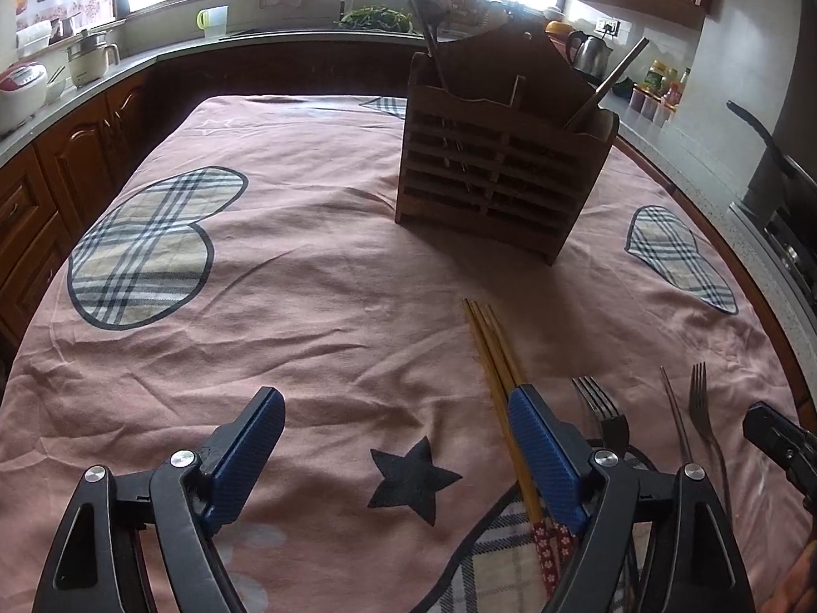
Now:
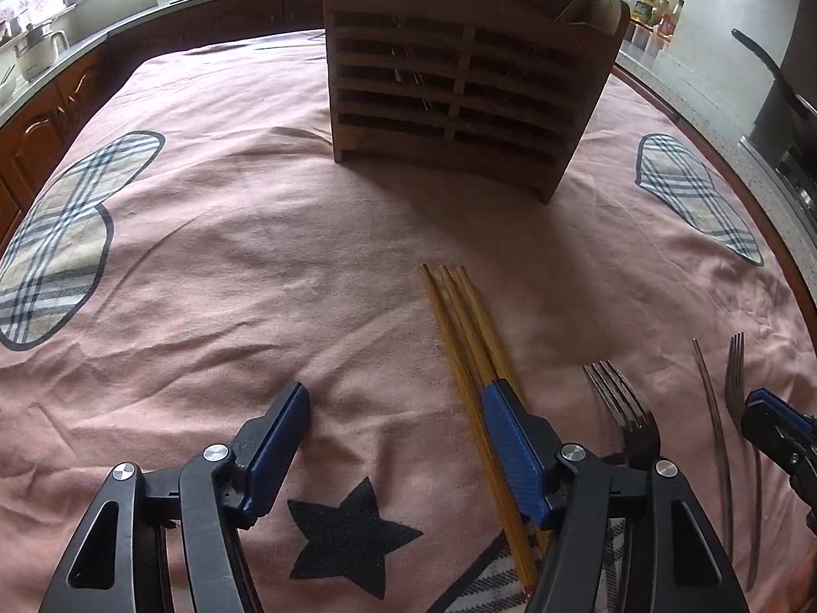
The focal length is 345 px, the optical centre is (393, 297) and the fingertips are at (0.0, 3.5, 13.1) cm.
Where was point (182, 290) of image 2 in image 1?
[285, 302]
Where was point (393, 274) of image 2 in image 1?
[443, 307]
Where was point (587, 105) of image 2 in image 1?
[584, 193]
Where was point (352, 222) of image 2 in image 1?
[413, 269]
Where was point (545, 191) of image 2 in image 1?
[549, 255]
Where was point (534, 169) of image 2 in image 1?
[542, 239]
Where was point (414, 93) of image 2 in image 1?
[460, 178]
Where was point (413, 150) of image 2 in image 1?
[456, 219]
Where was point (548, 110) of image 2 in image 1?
[556, 196]
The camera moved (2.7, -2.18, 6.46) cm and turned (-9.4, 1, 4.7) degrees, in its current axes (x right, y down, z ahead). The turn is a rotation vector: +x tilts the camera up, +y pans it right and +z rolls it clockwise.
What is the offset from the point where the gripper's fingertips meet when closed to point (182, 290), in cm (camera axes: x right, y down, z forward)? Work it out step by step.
Match in image 1: (285, 302)
Lens distortion: too large to triangulate
Depth by eye: about 13.9 cm
Right of the camera: about -9.8 cm
Down from the camera: about -0.3 cm
From the fingertips = (right, down, depth) - fingertips = (-9.8, -0.3, 13.9) - (0.0, 3.5, 13.1) = (-9.8, -3.8, 0.8) cm
Would closing now pinch that exact spot? no
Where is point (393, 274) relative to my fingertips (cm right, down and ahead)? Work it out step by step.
Match in image 1: (443, 307)
Lens distortion: small
With the camera's turn undone = (443, 307) rotated by (9.4, -1, -4.7) degrees = (436, 246)
Parallax in x = 436 - 393 = 43 px
Pixels from centre = 436 - 393 = 43 px
Depth = (focal length * move right - pixels from centre * move ahead) / parallax = (345 * 2.7 - 43 * 6.46) / 43 = (931.5 - 277.78) / 43 = 653.72 / 43 = 15.2 cm
Right of the camera = (x - centre x) * depth / focal length = (393 - 393) * 15.2 / 345 = 0.0 cm
Down from the camera = (y - centre y) * depth / focal length = (274 - 297) * 15.2 / 345 = -1.0 cm
From the fingertips = (right, down, depth) - fingertips = (0.0, -1.0, 15.2) - (0.0, 3.5, 13.1) = (0.0, -4.5, 2.1) cm
Would closing now pinch that exact spot? no
